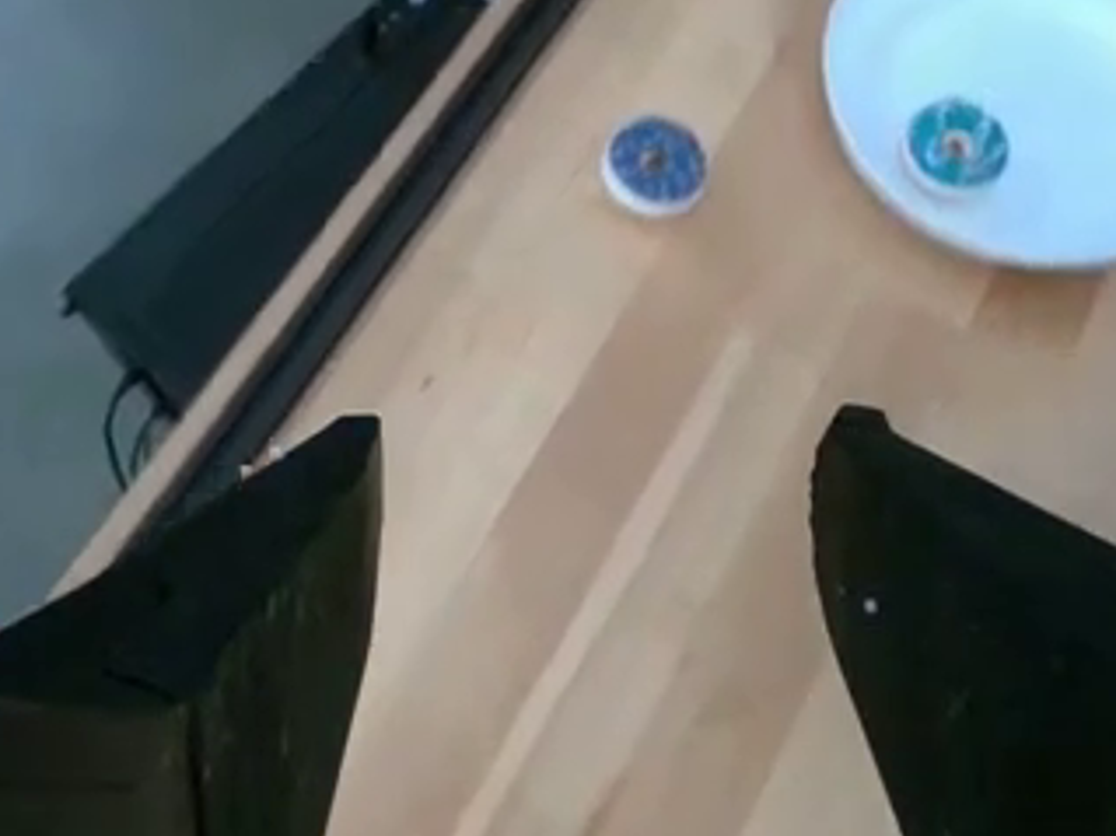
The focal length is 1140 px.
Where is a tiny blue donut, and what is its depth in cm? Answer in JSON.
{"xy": [956, 138], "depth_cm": 53.9}
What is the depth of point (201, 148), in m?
1.471
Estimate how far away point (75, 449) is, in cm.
129.3
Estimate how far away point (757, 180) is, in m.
0.547
